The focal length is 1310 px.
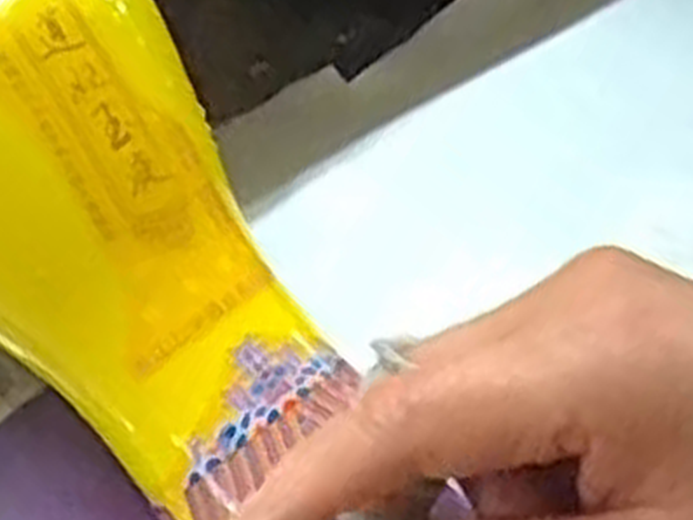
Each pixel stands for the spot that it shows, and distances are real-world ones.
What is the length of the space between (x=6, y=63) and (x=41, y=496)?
0.137 meters

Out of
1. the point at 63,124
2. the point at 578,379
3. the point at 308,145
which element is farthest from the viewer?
the point at 308,145

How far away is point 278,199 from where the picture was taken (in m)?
0.609

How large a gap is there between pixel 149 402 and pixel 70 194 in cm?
5.8

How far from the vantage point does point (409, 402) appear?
0.250 metres

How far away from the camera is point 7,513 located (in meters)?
0.383

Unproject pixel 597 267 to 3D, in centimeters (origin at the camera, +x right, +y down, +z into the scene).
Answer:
(4.9, 0.1, 26.4)

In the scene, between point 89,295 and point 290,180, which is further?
point 290,180

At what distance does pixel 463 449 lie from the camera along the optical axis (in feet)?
0.815

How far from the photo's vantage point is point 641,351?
0.243 meters

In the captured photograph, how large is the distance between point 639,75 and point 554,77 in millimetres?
45

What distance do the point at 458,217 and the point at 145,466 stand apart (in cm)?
29.5

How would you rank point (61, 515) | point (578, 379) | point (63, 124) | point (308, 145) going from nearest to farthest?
1. point (578, 379)
2. point (63, 124)
3. point (61, 515)
4. point (308, 145)

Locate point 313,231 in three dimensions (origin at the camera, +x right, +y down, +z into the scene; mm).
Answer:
(-15, -13, 609)

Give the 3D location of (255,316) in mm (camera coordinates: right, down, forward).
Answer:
(-23, 15, 337)

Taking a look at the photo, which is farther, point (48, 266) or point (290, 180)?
point (290, 180)

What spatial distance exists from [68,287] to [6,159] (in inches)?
1.43

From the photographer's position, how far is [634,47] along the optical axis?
63.4 centimetres

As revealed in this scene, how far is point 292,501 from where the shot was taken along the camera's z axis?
0.256 meters

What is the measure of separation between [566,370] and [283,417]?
0.103 meters

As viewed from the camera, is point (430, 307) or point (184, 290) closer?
point (184, 290)

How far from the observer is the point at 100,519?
14.70 inches

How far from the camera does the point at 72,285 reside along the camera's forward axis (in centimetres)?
33.2
